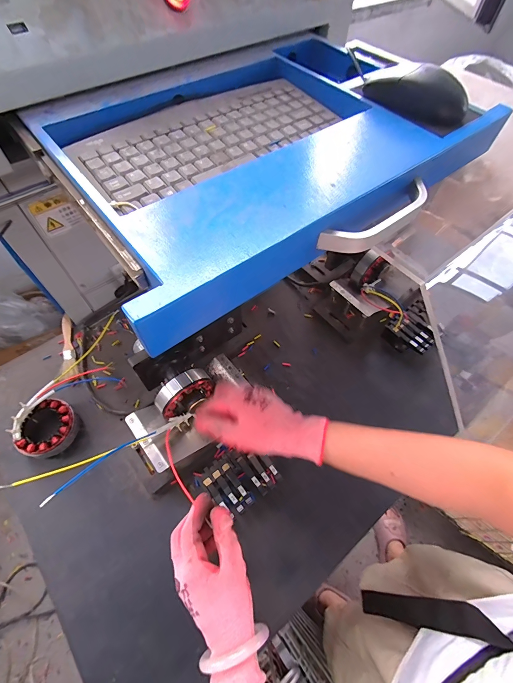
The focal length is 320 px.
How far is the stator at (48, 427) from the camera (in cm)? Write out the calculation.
Opposite edges: (6, 430), (80, 430)
Real size across the line of sight ≈ 11.6 cm
Size in the image = 80 - 6 = 74 px
Depth = focal length * real size / size in the image = 320 * 11.6 / 74 = 50.2 cm
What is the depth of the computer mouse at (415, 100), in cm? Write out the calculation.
Opposite edges: (364, 78), (463, 120)
Real size across the line of sight ≈ 11.9 cm
Size in the image = sqrt((463 - 364)^2 + (120 - 78)^2) = 108 px
Depth = focal length * real size / size in the image = 320 * 11.9 / 108 = 35.3 cm
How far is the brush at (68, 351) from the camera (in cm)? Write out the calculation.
Opposite edges: (66, 314), (61, 380)
Real size across the line of sight ≈ 12.3 cm
Size in the image = sqrt((66 - 61)^2 + (380 - 314)^2) = 66 px
Depth = focal length * real size / size in the image = 320 * 12.3 / 66 = 59.6 cm
